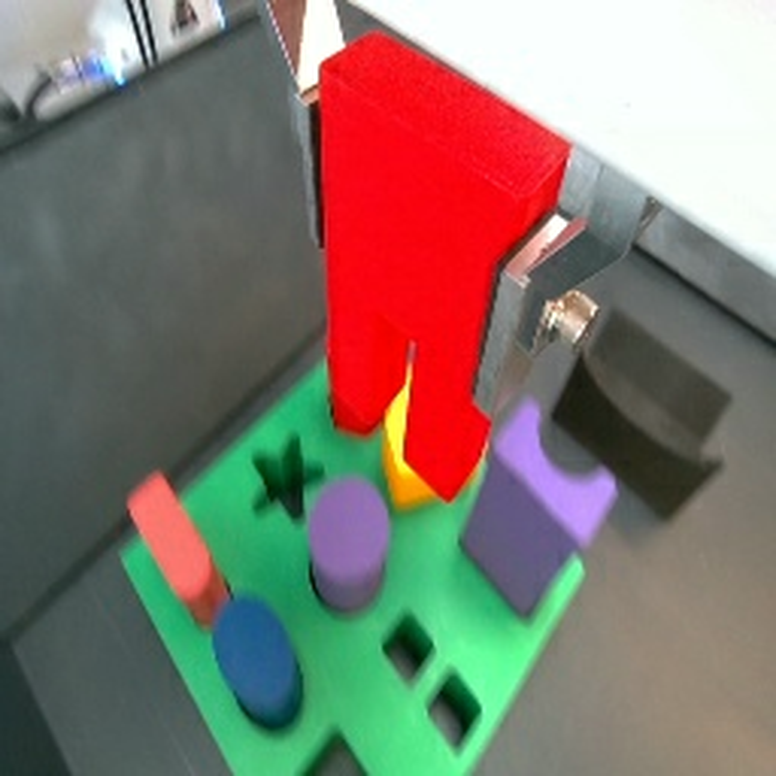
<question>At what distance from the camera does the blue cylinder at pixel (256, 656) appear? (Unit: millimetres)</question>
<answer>About 253mm</answer>
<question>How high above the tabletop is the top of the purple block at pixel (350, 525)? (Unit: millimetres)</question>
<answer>About 100mm</answer>
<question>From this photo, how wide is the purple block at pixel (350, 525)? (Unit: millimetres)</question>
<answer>About 45mm</answer>
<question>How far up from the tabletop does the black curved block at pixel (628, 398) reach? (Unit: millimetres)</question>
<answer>About 65mm</answer>
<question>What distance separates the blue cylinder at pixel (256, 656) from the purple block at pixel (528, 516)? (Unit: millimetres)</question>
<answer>About 158mm</answer>
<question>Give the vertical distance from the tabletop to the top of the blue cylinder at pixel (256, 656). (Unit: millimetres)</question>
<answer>About 100mm</answer>
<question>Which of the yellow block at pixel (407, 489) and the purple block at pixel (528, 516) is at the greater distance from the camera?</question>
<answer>The yellow block</answer>
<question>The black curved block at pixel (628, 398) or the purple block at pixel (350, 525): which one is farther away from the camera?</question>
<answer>The black curved block</answer>
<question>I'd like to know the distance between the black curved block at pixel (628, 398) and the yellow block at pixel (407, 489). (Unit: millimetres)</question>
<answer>About 264mm</answer>
